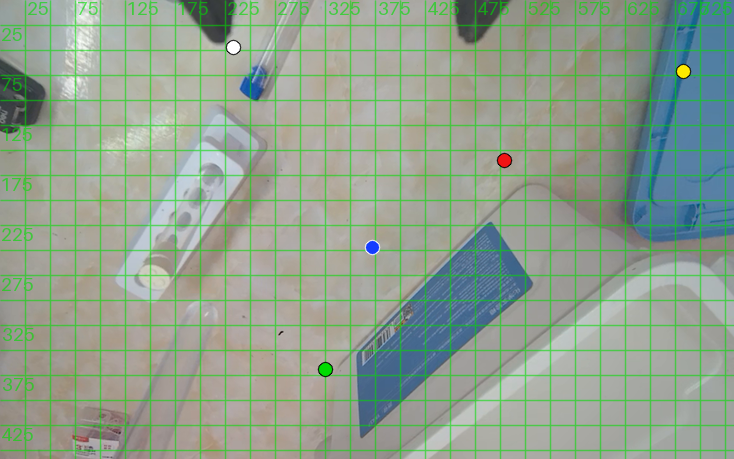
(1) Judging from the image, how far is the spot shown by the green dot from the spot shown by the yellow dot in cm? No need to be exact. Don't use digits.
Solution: Forty centimetres.
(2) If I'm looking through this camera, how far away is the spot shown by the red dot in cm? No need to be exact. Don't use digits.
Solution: Thirty-seven centimetres.
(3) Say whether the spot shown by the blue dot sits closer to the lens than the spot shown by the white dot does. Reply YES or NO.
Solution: NO.
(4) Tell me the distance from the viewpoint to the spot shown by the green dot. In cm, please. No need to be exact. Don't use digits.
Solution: Forty-six centimetres.
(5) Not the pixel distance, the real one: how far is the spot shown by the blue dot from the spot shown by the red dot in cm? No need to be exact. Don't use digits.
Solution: Thirteen centimetres.
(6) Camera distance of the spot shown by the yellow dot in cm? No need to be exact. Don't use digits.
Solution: Thirty-five centimetres.
